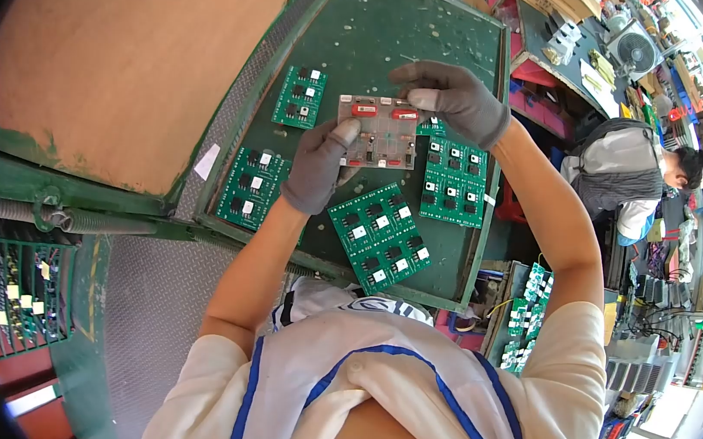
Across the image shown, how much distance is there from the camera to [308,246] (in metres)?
0.480

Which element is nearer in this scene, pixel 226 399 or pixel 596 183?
pixel 226 399

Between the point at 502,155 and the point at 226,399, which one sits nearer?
the point at 226,399

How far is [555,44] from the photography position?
786mm

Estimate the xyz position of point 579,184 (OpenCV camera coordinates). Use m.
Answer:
(1.001, -0.145, 0.855)

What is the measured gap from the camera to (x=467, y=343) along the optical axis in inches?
39.35

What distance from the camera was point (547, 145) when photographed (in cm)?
130.3

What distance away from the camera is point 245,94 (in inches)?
17.12

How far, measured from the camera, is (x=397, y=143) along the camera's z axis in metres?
0.289

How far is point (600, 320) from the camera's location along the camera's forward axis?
0.568ft

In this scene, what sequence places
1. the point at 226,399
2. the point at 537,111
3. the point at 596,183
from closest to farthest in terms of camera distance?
1. the point at 226,399
2. the point at 596,183
3. the point at 537,111

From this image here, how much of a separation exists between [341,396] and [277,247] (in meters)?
0.189

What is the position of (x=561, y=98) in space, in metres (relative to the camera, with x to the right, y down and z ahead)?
(1.268, -0.729, 1.128)

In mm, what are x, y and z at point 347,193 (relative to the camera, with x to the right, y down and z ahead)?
(-7, -49, 499)

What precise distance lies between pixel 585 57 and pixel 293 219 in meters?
1.660

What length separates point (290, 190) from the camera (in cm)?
29.7

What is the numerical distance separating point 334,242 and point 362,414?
1.084 feet

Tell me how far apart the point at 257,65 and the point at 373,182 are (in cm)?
33.1

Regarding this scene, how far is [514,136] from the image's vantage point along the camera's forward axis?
24.6cm

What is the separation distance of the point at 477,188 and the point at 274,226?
388 millimetres

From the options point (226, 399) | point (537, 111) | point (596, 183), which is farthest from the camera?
point (537, 111)

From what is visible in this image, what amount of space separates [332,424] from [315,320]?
0.142 meters
